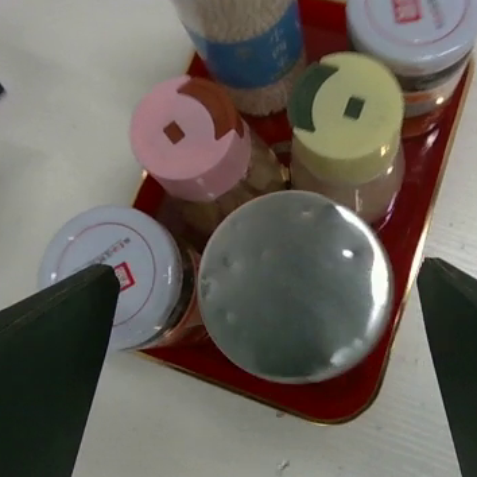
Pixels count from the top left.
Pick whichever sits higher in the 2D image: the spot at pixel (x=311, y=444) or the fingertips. the fingertips
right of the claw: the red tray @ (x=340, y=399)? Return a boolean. true
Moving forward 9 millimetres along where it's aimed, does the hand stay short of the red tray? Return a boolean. true
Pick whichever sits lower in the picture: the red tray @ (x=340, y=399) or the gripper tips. the red tray @ (x=340, y=399)
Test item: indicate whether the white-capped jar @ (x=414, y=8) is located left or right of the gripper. right
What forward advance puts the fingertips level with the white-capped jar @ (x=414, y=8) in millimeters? 135
